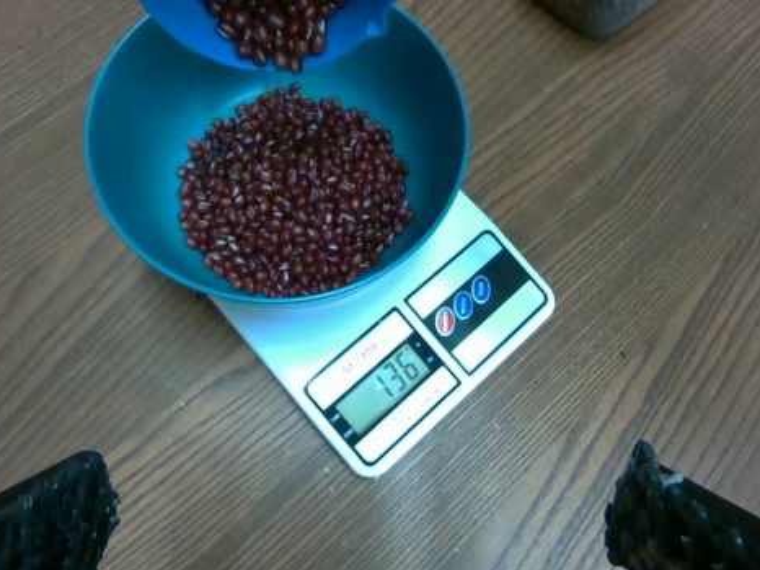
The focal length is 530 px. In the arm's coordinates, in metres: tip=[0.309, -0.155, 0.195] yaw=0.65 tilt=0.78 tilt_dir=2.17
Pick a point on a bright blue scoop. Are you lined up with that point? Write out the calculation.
Bright blue scoop: at (357, 23)
Where the gripper would land if lowered straight down: (351, 475)
Error right in the image ≈ -0.004 m
Error up in the image ≈ 0.154 m
Image right, in the arm's axes = (cos(yaw), sin(yaw)) = (cos(0.65), sin(0.65)) = (0.796, 0.605)
Image up, in the arm's axes = (-sin(yaw), cos(yaw)) = (-0.605, 0.796)
Move = error right × image right + error up × image up = -0.004 × (0.796, 0.605) + 0.154 × (-0.605, 0.796) = (-0.096, 0.120) m
Target = tip + move = (0.309, -0.155) + (-0.096, 0.120) = (0.213, -0.035) m
Distance to move = √((-0.096)² + 0.120²) = 0.154 m
Lined up (within 0.02 m)? 0.154 ≥ 0.02, so no
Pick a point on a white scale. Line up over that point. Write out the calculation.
White scale: at (379, 353)
Where the gripper would land if lowered straight down: (351, 475)
Error right in the image ≈ 0.013 m
Error up in the image ≈ 0.064 m
Image right, in the arm's axes = (cos(yaw), sin(yaw)) = (cos(0.65), sin(0.65)) = (0.796, 0.605)
Image up, in the arm's axes = (-sin(yaw), cos(yaw)) = (-0.605, 0.796)
Move = error right × image right + error up × image up = 0.013 × (0.796, 0.605) + 0.064 × (-0.605, 0.796) = (-0.028, 0.059) m
Target = tip + move = (0.309, -0.155) + (-0.028, 0.059) = (0.281, -0.096) m
Distance to move = √((-0.028)² + 0.059²) = 0.065 m
Lined up already (within 0.02 m)? 0.065 ≥ 0.02, so no
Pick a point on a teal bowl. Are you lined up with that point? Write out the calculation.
Teal bowl: at (165, 90)
Where the gripper would land if lowered straight down: (351, 475)
Error right in the image ≈ -0.100 m
Error up in the image ≈ 0.185 m
Image right, in the arm's axes = (cos(yaw), sin(yaw)) = (cos(0.65), sin(0.65)) = (0.796, 0.605)
Image up, in the arm's axes = (-sin(yaw), cos(yaw)) = (-0.605, 0.796)
Move = error right × image right + error up × image up = -0.100 × (0.796, 0.605) + 0.185 × (-0.605, 0.796) = (-0.192, 0.087) m
Target = tip + move = (0.309, -0.155) + (-0.192, 0.087) = (0.117, -0.068) m
Distance to move = √((-0.192)² + 0.087²) = 0.211 m
Lined up (within 0.02 m)? 0.211 ≥ 0.02, so no
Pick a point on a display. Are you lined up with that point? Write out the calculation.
Display: at (390, 382)
Where the gripper would land if lowered straight down: (351, 475)
Error right in the image ≈ 0.020 m
Error up in the image ≈ 0.048 m
Image right, in the arm's axes = (cos(yaw), sin(yaw)) = (cos(0.65), sin(0.65)) = (0.796, 0.605)
Image up, in the arm's axes = (-sin(yaw), cos(yaw)) = (-0.605, 0.796)
Move = error right × image right + error up × image up = 0.020 × (0.796, 0.605) + 0.048 × (-0.605, 0.796) = (-0.013, 0.050) m
Target = tip + move = (0.309, -0.155) + (-0.013, 0.050) = (0.296, -0.105) m
Distance to move = √((-0.013)² + 0.050²) = 0.052 m
Lined up (within 0.02 m)? 0.052 ≥ 0.02, so no
